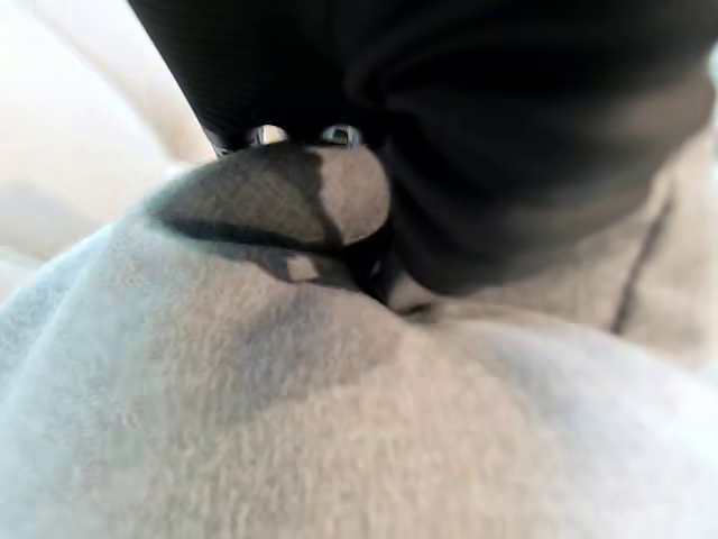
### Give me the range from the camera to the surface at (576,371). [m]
It's 0.083 m away.

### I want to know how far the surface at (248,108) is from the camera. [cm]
The camera is 7.5 cm from the surface at (248,108).

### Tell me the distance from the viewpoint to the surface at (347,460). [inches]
Its depth is about 2.8 in.

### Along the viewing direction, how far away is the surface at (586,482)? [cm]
Looks like 7.1 cm.

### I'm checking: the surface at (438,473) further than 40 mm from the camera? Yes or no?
Yes

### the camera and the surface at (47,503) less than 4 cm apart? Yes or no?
No

